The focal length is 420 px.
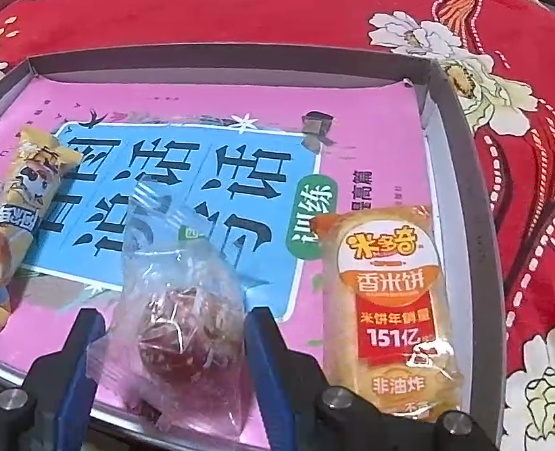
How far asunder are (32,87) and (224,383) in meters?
0.278

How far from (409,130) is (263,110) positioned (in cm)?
8.8

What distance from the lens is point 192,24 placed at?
0.355 m

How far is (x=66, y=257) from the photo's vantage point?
17.2 centimetres

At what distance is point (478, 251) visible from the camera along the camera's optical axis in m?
0.149

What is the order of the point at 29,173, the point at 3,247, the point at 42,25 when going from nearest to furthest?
1. the point at 3,247
2. the point at 29,173
3. the point at 42,25

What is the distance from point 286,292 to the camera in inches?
6.37

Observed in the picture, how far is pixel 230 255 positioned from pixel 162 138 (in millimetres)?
96

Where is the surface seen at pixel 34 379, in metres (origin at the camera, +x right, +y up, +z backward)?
(-0.051, -0.035, -0.074)

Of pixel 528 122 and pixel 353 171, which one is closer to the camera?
pixel 353 171

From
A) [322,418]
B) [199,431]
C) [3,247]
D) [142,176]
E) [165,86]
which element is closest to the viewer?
[322,418]

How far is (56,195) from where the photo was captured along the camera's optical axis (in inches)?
7.91

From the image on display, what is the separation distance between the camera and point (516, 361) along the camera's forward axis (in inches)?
5.64

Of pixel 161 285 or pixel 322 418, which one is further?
pixel 161 285

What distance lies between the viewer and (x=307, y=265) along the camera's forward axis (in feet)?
0.560

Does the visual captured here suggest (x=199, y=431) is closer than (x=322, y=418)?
No

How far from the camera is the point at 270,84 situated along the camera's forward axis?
26.1 centimetres

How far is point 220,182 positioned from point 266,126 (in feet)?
0.172

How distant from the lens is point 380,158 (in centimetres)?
21.1

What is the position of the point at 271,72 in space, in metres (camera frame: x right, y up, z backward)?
(-0.001, 0.099, -0.257)

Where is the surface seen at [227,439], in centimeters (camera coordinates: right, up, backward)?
(-1.2, -6.7, -11.7)

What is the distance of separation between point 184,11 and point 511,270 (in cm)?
37.7

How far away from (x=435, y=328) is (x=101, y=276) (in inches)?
5.23
